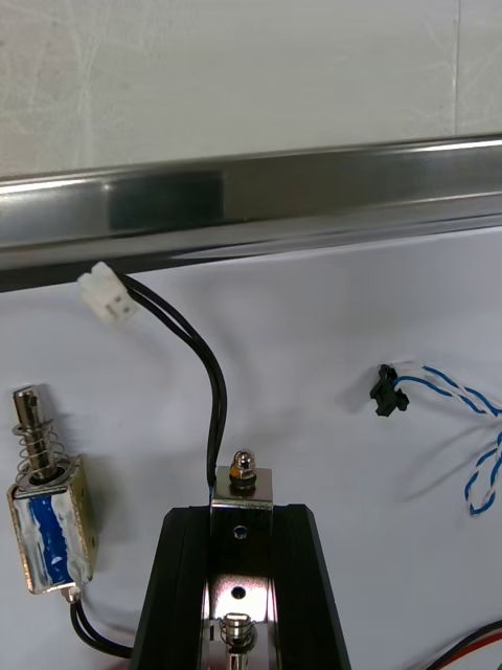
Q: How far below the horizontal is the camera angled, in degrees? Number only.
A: 69
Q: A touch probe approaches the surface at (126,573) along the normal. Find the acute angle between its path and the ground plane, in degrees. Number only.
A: 90
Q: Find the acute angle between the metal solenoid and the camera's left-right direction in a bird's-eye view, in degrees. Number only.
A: 85
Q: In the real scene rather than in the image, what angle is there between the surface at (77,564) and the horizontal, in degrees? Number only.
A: 7
